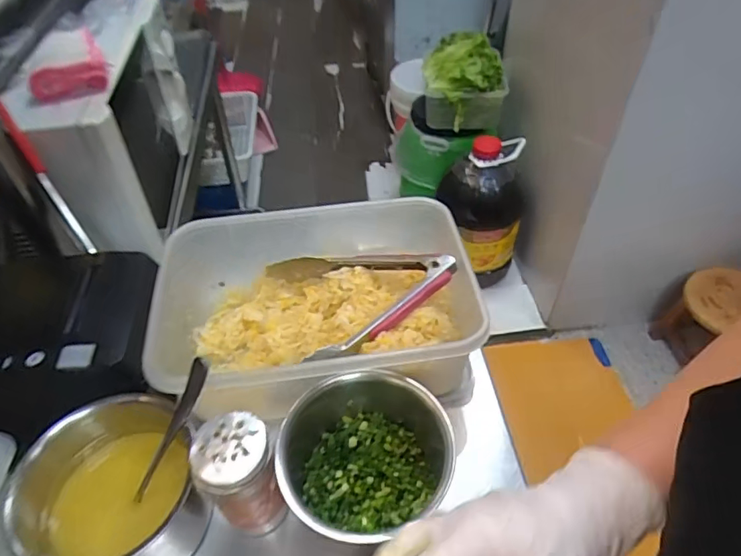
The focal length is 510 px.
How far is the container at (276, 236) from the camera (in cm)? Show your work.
Opposite edges: (142, 348), (488, 315)
Real size ≈ 36.4 cm
Size in the image = √((488 − 142)² + (348 − 315)²) = 348 px
Distance = focal length × real size ÷ size in the image = 510 × 36.4 ÷ 348 = 53.3 cm
